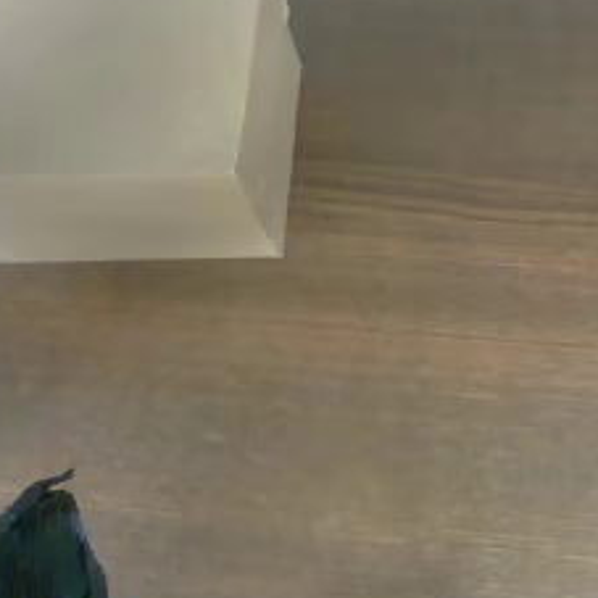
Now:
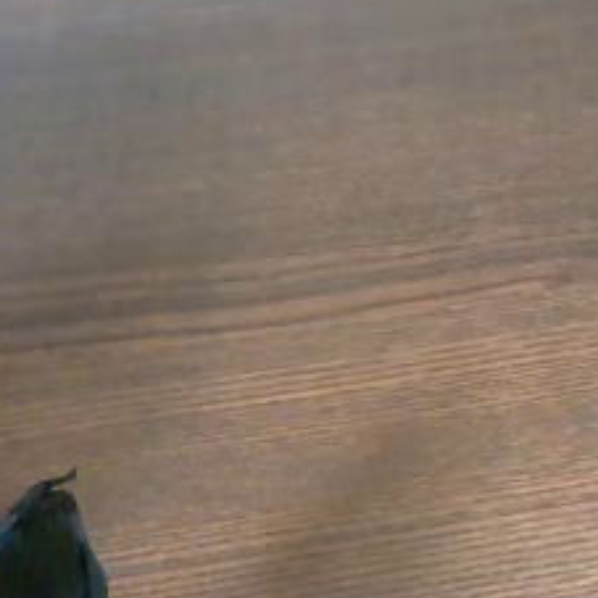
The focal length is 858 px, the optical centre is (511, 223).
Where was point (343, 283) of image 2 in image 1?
[549, 203]
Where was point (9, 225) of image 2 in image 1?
[370, 122]
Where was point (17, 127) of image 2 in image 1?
[372, 53]
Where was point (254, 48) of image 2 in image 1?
[516, 22]
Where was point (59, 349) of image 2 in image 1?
[398, 206]
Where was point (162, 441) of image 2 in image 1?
[447, 270]
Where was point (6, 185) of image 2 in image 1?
[368, 95]
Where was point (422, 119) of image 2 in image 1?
out of view
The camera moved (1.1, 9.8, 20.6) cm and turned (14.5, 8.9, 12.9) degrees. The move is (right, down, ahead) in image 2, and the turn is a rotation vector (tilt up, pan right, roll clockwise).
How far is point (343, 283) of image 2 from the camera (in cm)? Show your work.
Match in image 1: (549, 203)
Lens distortion: small
With the camera's turn undone = (549, 203) rotated by (-14.5, -8.9, -12.9) degrees = (434, 430)
Shift in y = 430 − 283 = 147 px
Pixels from centre = 430 − 223 = 207 px
Depth = (focal length × move down − pixels from centre × move ahead) / shift = (858 × 9.8 − 207 × 20.6) / 147 = (8408.4 − 4264.2) / 147 = 4144.2 / 147 = 28.2 cm
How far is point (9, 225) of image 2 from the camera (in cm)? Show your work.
Match in image 1: (370, 122)
Lens distortion: small
With the camera's turn undone = (370, 122) rotated by (-14.5, -8.9, -12.9) degrees = (232, 391)
Shift in x = 232 − 9 = 223 px
Pixels from centre = 232 − 511 = -279 px
Depth = (focal length × move right − pixels from centre × move ahead) / shift = (858 × 1.1 − (-279) × 20.6) / 223 = (943.8 − (-5747.4)) / 223 = 6691.2 / 223 = 30.0 cm
